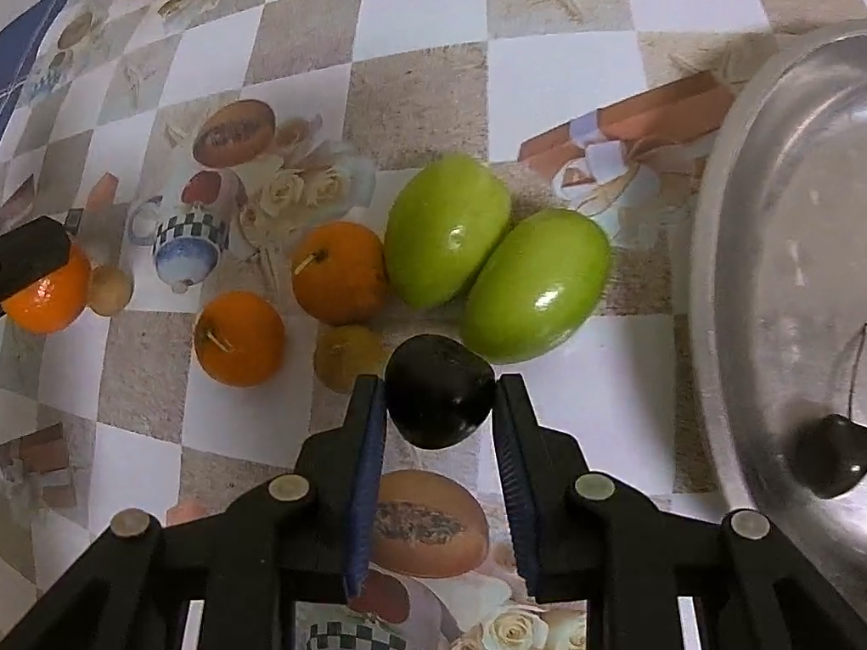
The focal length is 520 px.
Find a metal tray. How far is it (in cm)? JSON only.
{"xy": [829, 222], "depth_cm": 15.4}
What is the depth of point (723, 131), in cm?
14.6
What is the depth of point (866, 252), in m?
0.146
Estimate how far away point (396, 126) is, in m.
0.222
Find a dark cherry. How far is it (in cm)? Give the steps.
Position in the image: (437, 387)
Edges: (388, 361), (481, 424)
Span in pixels = sqrt((481 - 388)^2 + (424 - 361)^2) = 112 px
Real span ≈ 2.7 cm
Distance from the camera = focal length * real span / span in pixels = 520 * 2.7 / 112 = 12.5 cm
